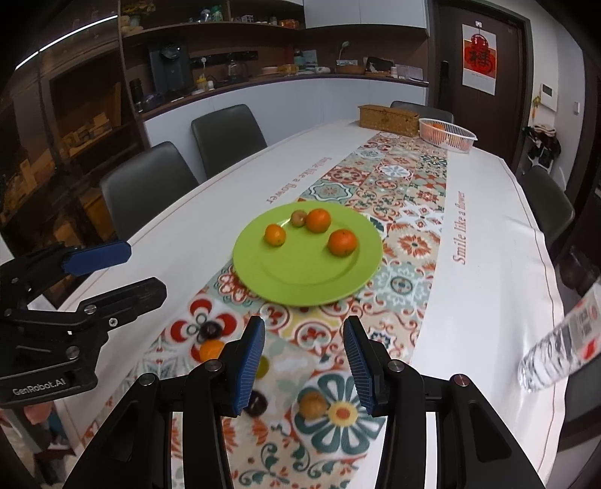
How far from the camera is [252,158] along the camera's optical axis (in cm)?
67.0

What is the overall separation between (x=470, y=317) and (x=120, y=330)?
510mm

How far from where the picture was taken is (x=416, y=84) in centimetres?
124.9

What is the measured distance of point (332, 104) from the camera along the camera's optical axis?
1.68m

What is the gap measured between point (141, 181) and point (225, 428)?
34.87 inches

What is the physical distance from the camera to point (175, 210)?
0.49m

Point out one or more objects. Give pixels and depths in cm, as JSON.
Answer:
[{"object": "brownish fruit", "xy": [312, 404], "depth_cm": 18.0}]

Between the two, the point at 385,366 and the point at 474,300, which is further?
the point at 474,300

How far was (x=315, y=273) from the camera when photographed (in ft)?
1.03

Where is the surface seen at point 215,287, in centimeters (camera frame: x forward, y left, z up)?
(31.6, 12.8, -4.2)

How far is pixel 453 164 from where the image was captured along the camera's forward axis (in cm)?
58.7

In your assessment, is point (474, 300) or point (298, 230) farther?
point (298, 230)

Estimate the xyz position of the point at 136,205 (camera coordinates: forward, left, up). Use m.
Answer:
(0.697, 0.639, 0.205)

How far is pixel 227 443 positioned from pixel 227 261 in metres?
0.26

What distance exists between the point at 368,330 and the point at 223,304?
188 millimetres

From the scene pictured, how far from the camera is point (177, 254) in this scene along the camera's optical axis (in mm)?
377

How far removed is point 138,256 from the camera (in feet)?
1.27

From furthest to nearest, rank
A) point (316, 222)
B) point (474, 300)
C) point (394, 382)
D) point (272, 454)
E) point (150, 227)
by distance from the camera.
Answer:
point (150, 227) → point (316, 222) → point (474, 300) → point (272, 454) → point (394, 382)
